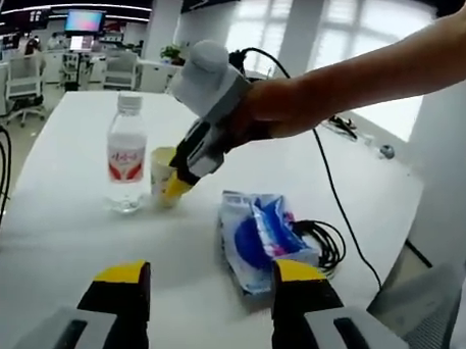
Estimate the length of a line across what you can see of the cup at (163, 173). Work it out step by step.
Actual size: about 9.8 cm
Edge pixels: (161, 147), (166, 207)
Apparent size = sqrt((166 - 161)^2 + (207 - 147)^2) = 60 px
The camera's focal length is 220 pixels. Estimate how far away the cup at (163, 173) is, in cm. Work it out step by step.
Depth = focal length * actual size / apparent size = 220 * 9.8 / 60 = 35.9 cm
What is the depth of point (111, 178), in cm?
27.6
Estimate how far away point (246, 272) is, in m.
0.252
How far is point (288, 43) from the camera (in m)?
2.978
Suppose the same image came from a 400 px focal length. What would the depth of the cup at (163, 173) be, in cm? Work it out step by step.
Depth = focal length * actual size / apparent size = 400 * 9.8 / 60 = 65.3 cm
